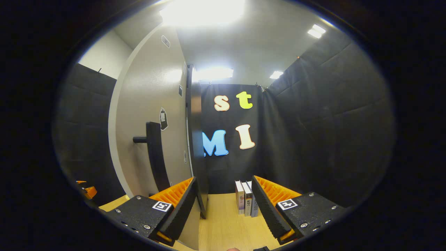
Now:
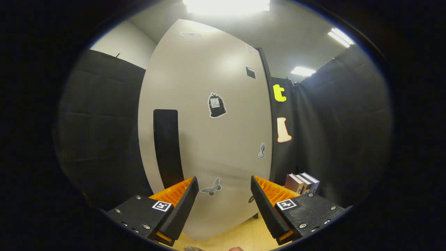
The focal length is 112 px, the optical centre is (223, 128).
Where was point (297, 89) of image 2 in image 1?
[265, 94]
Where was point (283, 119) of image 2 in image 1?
[247, 126]
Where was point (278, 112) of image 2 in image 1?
[242, 119]
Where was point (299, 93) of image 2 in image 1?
[266, 99]
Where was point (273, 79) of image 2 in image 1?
[243, 86]
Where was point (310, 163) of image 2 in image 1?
[275, 169]
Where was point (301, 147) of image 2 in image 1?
[266, 153]
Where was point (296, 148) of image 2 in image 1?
[260, 154]
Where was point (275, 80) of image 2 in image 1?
[244, 87]
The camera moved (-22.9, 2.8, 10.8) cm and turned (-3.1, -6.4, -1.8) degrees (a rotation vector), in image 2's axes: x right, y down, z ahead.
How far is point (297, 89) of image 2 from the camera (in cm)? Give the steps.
Match in image 1: (265, 94)
Lens distortion: too large to triangulate
Depth by eye ≈ 109.3 cm
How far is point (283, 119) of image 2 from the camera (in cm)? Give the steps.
Match in image 1: (247, 126)
Lens distortion: too large to triangulate
Depth by eye ≈ 103.8 cm
